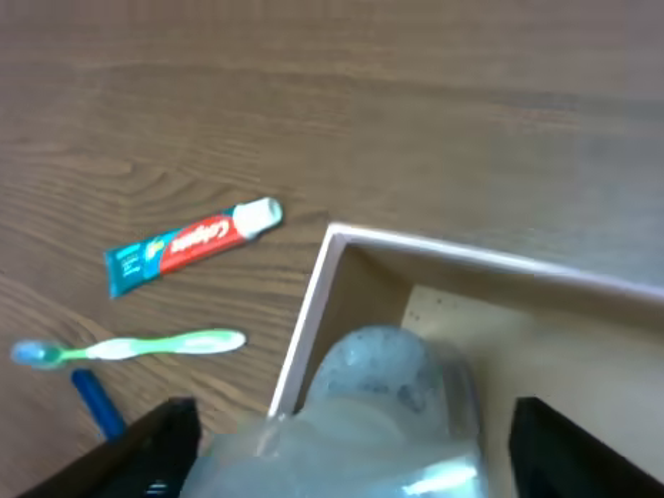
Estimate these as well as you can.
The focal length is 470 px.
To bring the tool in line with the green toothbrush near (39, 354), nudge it left.
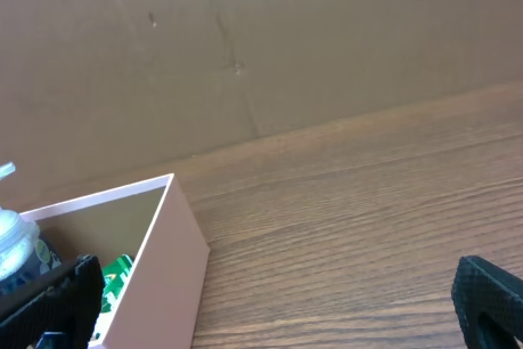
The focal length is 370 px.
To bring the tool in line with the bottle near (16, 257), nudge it left.
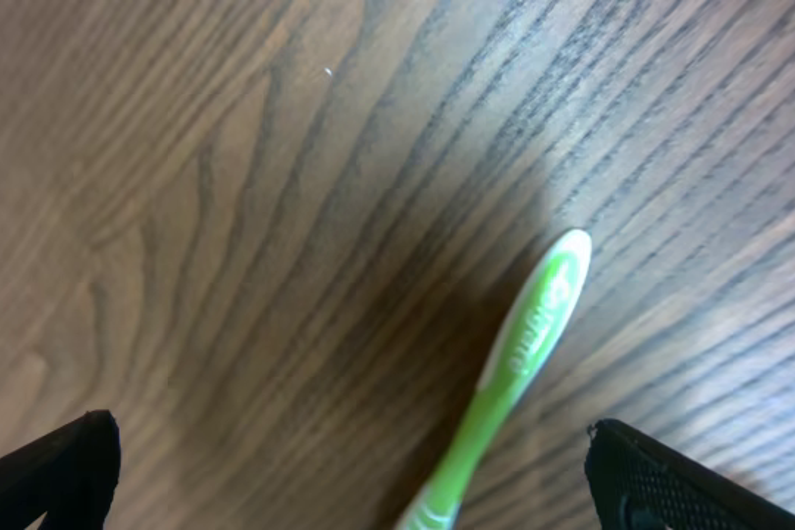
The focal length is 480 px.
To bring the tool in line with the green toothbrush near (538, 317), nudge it right.
